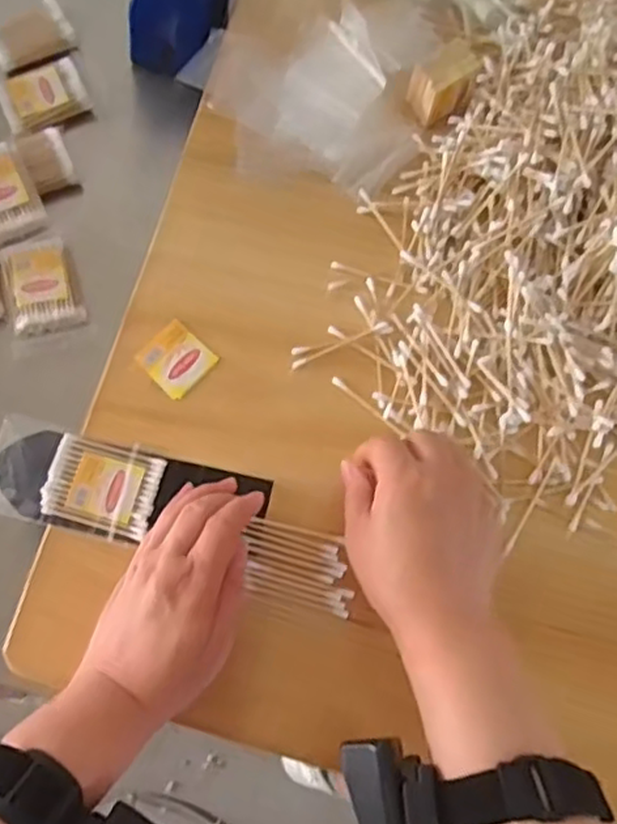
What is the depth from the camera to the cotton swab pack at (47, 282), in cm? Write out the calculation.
Edge pixels: (29, 242), (53, 332)
Actual span across the line of sight ≈ 7.4 cm
Span in the image = √((53 − 29)² + (332 − 242)²) = 93 px
Focal length ≈ 730 px
Depth = focal length × actual span / span in the image = 730 × 7.4 / 93 = 58.1 cm
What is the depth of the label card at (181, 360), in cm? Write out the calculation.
Edge pixels: (153, 382), (198, 338)
Actual span across the line of sight ≈ 4.4 cm
Span in the image = √((198 − 153)² + (382 − 338)²) = 63 px
Depth = focal length × actual span / span in the image = 730 × 4.4 / 63 = 51.0 cm
